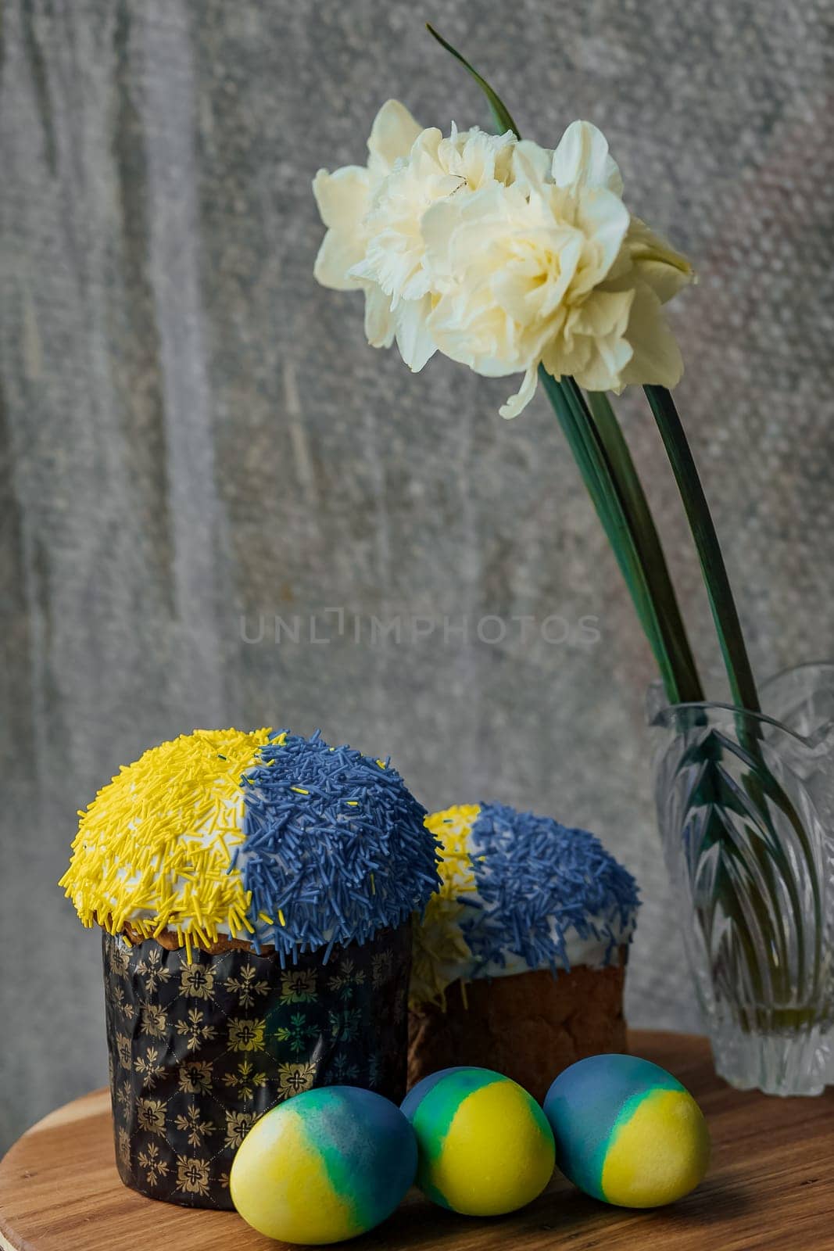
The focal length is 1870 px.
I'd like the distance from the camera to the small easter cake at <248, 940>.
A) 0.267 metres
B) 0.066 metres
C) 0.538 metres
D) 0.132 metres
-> C) 0.538 metres
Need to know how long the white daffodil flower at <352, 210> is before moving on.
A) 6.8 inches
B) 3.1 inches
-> B) 3.1 inches
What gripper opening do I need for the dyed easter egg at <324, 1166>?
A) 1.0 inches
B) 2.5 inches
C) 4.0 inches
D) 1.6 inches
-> D) 1.6 inches
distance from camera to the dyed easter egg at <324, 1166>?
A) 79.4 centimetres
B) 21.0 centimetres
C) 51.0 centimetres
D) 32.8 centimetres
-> C) 51.0 centimetres
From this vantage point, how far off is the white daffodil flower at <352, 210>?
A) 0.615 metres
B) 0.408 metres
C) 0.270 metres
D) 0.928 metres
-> A) 0.615 metres
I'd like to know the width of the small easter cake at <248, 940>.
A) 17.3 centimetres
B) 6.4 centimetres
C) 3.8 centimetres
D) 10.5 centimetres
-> D) 10.5 centimetres
